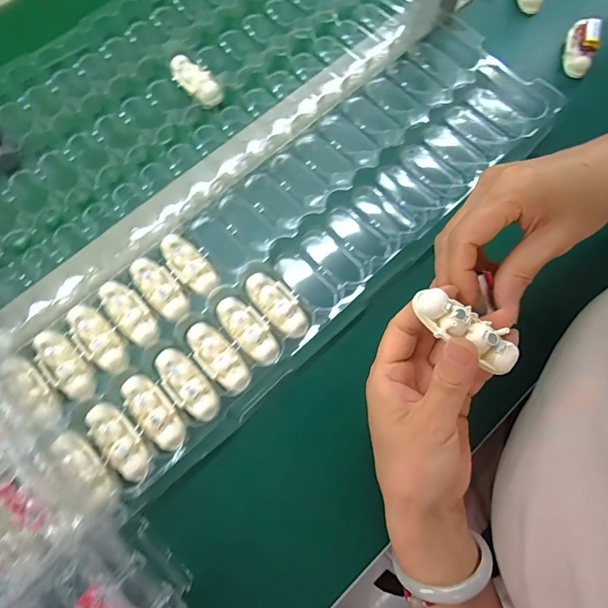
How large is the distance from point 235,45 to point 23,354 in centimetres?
36.9

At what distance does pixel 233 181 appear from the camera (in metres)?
0.350

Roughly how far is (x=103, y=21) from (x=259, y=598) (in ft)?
1.718

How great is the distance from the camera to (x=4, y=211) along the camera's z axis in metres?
0.357

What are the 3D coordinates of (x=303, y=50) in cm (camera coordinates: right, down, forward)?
(-0.1, -26.0, 39.4)

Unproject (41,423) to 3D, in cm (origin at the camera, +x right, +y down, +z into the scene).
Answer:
(-19.2, 8.7, 28.3)

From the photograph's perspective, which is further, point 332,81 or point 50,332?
point 332,81

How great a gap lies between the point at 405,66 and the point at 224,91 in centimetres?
18.0

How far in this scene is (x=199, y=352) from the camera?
301 millimetres

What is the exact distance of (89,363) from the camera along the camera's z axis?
304 mm

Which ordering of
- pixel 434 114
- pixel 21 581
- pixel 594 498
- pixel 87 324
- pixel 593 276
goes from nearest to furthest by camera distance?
pixel 594 498, pixel 21 581, pixel 87 324, pixel 434 114, pixel 593 276

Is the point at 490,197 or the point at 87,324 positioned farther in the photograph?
the point at 87,324

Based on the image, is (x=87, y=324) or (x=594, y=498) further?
(x=87, y=324)

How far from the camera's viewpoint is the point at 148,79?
379 millimetres

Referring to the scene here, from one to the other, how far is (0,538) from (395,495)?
0.239 metres

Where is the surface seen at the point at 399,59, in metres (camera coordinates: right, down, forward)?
(0.094, -0.243, 0.385)

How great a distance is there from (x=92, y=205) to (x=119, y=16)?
0.670 feet

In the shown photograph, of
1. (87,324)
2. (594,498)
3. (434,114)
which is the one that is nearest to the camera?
(594,498)

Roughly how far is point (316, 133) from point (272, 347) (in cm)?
20.8

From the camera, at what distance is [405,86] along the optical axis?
37.4 cm

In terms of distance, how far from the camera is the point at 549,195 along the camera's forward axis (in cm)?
20.7

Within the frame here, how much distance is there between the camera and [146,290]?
317 mm

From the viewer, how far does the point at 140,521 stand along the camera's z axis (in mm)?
250
